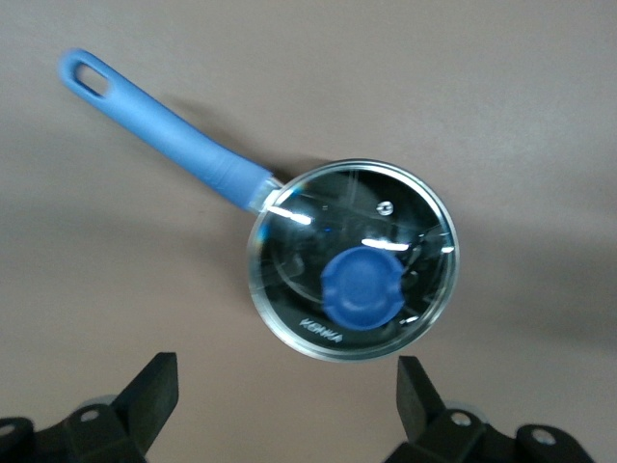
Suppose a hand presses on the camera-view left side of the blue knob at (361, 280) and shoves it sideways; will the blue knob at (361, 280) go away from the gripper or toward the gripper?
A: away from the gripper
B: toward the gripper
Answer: A
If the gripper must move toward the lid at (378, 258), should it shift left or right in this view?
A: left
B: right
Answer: B
